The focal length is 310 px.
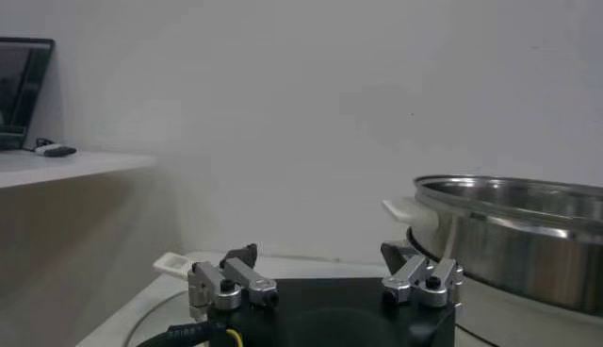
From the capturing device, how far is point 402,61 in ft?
2.069

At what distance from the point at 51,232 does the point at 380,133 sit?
78.3 cm

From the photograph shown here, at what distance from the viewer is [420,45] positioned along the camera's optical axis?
24.59 inches

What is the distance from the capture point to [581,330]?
0.246 meters

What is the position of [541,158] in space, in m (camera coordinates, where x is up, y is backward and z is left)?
(0.037, -0.650, -0.503)

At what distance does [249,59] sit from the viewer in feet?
2.100

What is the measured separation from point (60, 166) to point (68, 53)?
1.195 feet

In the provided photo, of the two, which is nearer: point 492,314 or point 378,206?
point 492,314

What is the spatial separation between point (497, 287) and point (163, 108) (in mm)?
660

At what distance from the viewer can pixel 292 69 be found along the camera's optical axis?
2.101ft

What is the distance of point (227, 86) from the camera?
2.132 ft

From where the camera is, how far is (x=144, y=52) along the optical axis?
0.644 metres

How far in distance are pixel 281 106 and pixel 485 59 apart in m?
0.428

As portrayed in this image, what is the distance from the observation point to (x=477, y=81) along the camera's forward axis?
2.071ft

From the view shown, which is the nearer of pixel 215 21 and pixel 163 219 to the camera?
pixel 215 21

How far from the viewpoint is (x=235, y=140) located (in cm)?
66.8

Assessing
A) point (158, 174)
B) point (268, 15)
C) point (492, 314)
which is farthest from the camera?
point (158, 174)

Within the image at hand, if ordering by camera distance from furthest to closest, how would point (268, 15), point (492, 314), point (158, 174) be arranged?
1. point (158, 174)
2. point (268, 15)
3. point (492, 314)

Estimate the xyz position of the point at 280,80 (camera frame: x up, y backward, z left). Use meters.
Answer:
(0.199, -0.645, 0.050)

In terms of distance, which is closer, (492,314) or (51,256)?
(492,314)

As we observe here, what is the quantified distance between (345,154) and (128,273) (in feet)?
1.897

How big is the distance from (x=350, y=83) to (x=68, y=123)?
61.8cm

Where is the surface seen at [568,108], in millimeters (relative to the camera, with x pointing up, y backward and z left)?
(139, -632, -545)
